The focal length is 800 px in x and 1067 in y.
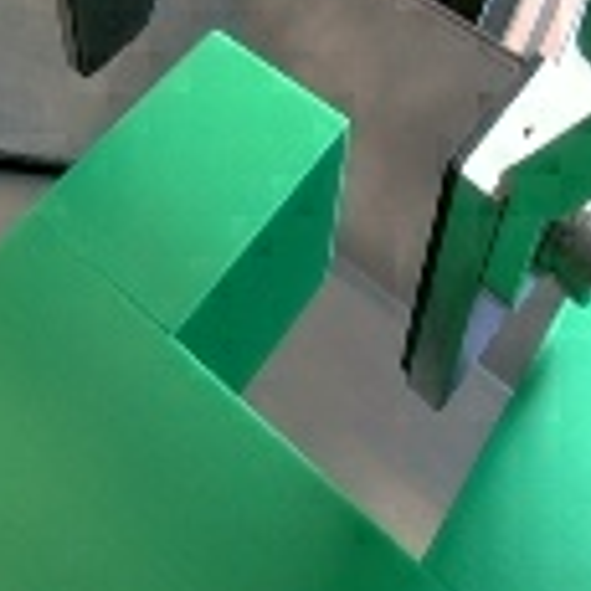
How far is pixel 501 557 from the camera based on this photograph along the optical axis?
10.4 centimetres

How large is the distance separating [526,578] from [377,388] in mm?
294

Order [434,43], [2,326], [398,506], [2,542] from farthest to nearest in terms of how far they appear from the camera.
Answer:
[434,43] → [398,506] → [2,326] → [2,542]

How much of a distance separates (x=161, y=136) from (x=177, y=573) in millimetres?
58

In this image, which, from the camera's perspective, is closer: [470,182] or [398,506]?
[470,182]

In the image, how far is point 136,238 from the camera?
0.390 ft

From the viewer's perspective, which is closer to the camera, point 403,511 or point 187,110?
point 187,110

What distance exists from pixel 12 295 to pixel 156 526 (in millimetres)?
40

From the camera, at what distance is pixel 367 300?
1.725 ft

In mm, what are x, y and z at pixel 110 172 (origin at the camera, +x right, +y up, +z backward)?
(-29, 15, -125)

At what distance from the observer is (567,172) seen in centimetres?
10.6

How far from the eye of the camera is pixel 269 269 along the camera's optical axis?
0.430ft

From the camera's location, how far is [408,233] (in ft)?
1.84

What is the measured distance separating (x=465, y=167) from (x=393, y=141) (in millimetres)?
458

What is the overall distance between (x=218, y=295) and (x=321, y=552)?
1.40 inches

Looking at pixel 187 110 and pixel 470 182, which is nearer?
pixel 470 182

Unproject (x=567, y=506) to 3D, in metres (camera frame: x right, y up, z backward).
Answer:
(0.036, -0.021, -0.110)

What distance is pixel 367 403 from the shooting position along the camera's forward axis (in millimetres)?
371

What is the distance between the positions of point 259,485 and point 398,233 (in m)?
0.47

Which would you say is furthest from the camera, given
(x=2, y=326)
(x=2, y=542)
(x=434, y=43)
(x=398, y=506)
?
(x=434, y=43)

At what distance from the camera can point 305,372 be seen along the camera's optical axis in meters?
0.36

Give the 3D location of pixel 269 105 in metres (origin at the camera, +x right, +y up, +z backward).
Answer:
(-0.005, 0.024, -0.136)

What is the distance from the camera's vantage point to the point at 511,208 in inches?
4.42
